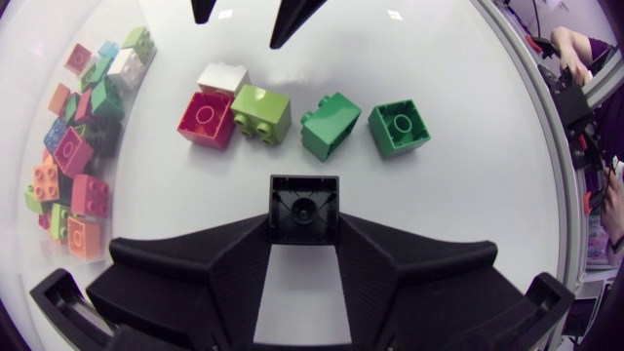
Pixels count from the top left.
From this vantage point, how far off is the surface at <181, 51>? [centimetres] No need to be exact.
18
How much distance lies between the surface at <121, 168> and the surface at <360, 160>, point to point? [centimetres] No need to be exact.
20
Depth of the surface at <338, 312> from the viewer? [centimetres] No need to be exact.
12
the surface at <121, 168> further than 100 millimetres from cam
yes
